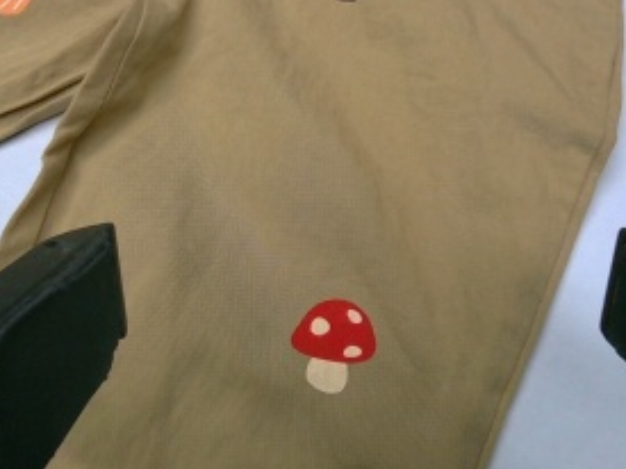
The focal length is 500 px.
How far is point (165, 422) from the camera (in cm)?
13.6
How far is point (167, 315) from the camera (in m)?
0.153
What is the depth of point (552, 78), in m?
0.194
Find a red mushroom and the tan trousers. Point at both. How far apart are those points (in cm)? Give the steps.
Red mushroom: pixel (333, 338), depth ~ 14.4 cm
Tan trousers: pixel (335, 99), depth ~ 19.7 cm
Offset in the image plane ~ 8.2 cm
Depth offset = 19.7 - 14.4 = 5.3 cm
Straight-line distance = sqrt(offset in the image plane**2 + depth offset**2) = sqrt(8.2**2 + 5.3**2) = 9.8 cm
